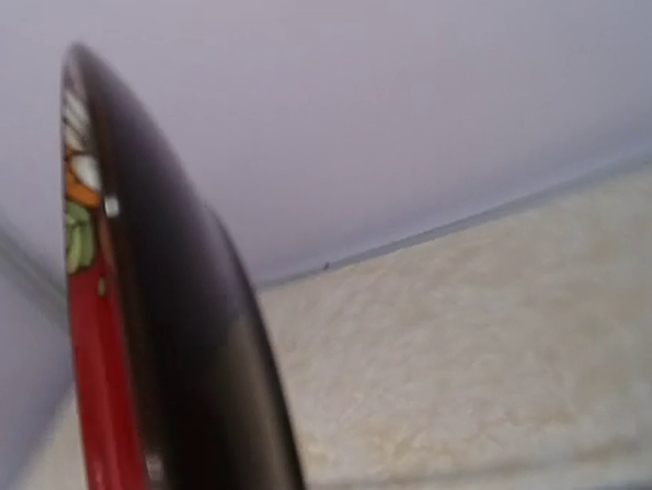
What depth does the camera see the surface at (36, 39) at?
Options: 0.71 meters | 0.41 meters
0.71 meters
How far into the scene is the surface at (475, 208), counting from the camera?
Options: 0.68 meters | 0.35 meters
0.68 meters
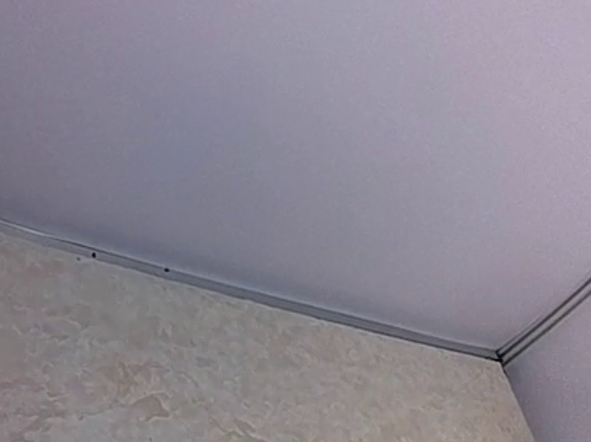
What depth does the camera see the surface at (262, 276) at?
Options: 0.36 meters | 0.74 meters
0.74 meters
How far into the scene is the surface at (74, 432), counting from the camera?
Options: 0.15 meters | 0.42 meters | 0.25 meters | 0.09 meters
0.42 meters
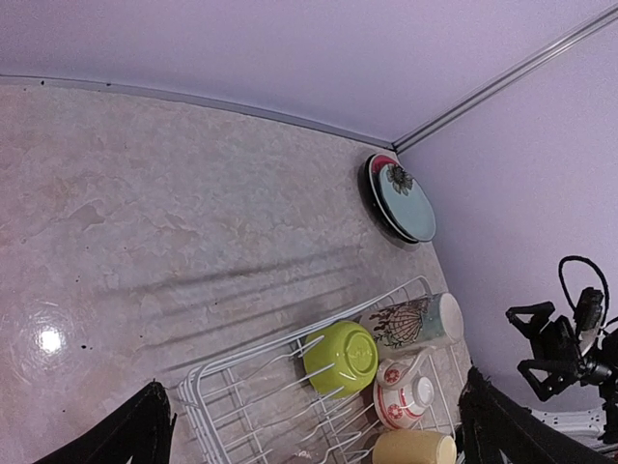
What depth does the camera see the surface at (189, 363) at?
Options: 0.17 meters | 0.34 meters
0.34 meters
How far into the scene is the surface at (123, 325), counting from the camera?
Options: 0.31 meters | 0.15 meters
0.31 meters
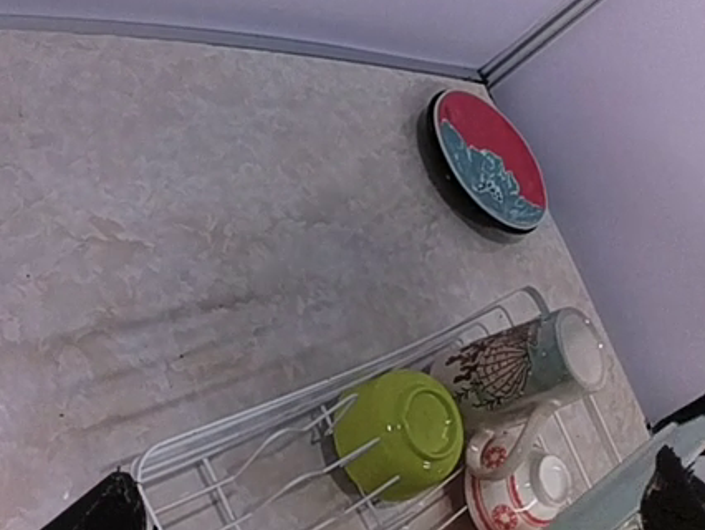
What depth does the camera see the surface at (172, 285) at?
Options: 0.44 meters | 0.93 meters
0.44 meters
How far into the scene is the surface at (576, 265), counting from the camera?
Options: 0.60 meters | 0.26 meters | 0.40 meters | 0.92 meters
0.92 meters
